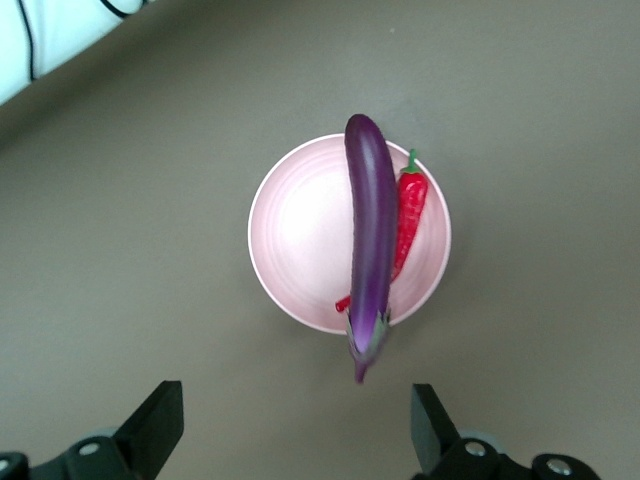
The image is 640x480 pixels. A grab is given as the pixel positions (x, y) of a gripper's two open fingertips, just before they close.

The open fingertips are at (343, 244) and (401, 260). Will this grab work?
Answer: Yes

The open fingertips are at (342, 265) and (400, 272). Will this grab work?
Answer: Yes

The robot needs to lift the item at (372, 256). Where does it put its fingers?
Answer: [[340, 264], [403, 263]]

